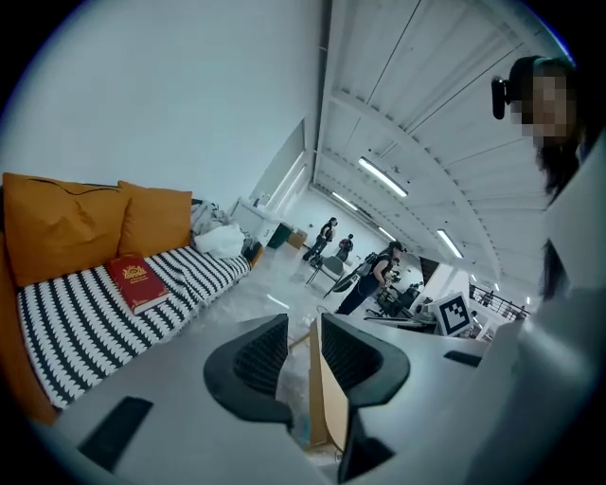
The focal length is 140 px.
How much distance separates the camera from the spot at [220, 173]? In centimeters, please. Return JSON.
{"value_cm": 106.7}
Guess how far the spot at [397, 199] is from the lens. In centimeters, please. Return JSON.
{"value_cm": 341.8}
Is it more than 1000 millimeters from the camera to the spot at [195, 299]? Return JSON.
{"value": false}
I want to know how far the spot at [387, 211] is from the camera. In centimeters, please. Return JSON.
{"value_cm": 444.6}
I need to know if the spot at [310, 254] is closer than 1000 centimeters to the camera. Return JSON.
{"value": true}
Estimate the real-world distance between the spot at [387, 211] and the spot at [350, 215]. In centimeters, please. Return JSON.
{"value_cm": 131.7}
